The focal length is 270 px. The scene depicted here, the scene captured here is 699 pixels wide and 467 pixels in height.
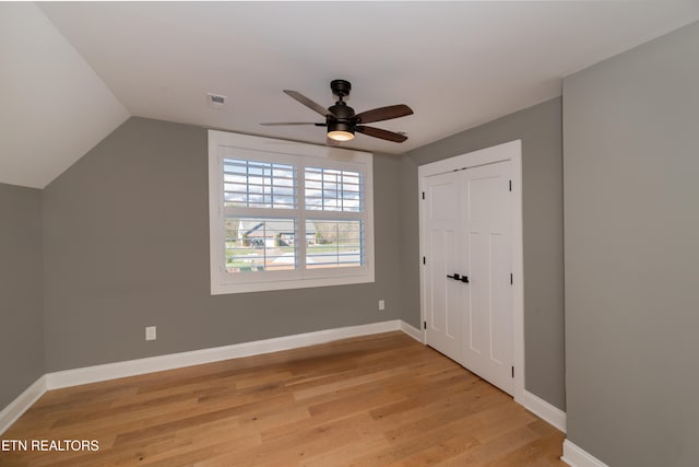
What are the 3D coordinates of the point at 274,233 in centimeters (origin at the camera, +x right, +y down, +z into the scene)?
(-88, 0, 320)

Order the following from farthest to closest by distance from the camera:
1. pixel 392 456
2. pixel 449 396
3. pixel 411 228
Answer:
1. pixel 411 228
2. pixel 449 396
3. pixel 392 456

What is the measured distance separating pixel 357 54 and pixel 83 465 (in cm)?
300

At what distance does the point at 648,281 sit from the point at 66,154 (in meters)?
4.18

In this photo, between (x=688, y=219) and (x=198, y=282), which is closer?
(x=688, y=219)

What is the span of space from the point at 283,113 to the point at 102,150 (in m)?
1.74

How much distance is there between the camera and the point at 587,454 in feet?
5.55

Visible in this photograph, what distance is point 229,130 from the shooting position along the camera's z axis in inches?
117

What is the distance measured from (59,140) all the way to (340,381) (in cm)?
308

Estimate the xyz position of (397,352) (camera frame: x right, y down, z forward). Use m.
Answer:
(0.56, 1.40, 3.21)

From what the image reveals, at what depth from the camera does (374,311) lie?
379 centimetres

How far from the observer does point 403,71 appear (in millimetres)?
1828

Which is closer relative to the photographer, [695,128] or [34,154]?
[695,128]

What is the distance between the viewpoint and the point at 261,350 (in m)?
3.16

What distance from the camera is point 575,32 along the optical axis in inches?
56.4

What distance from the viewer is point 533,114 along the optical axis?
225 centimetres

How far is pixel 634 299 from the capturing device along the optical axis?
4.99ft

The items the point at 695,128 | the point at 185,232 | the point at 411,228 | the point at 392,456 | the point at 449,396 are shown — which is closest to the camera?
the point at 695,128

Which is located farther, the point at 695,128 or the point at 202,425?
the point at 202,425

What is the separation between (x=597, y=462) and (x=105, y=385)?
3.85m

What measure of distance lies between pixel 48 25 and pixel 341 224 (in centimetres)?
280

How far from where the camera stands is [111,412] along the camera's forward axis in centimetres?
214

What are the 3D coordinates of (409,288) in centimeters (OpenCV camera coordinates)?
(83, 76, 378)
